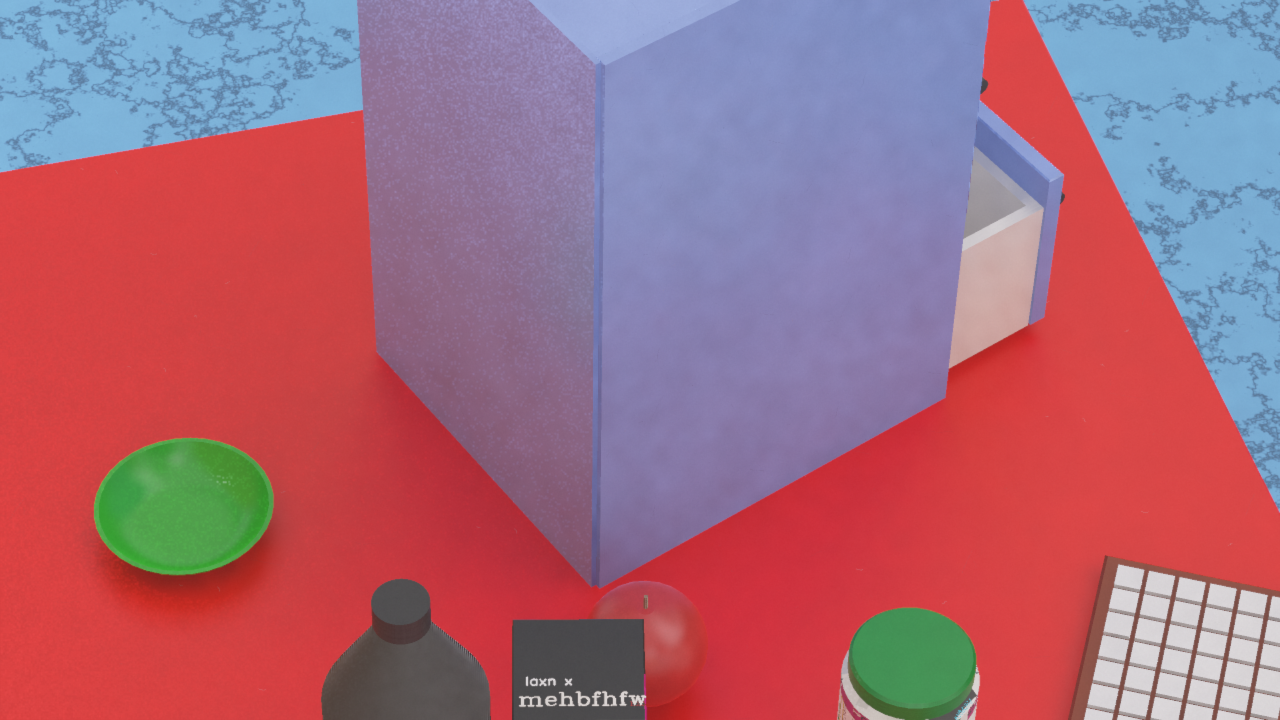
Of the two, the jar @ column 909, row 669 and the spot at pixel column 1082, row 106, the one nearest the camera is the jar @ column 909, row 669.
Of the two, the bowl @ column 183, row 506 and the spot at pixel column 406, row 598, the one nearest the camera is the spot at pixel column 406, row 598.
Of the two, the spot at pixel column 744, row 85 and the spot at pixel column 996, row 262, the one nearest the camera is the spot at pixel column 744, row 85.
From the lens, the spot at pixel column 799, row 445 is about 2.31 m away.
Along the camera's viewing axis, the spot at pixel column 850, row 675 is 2.09 m out.
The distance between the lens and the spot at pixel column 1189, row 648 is 2.23 m.
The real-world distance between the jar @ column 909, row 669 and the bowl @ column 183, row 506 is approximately 0.50 m.
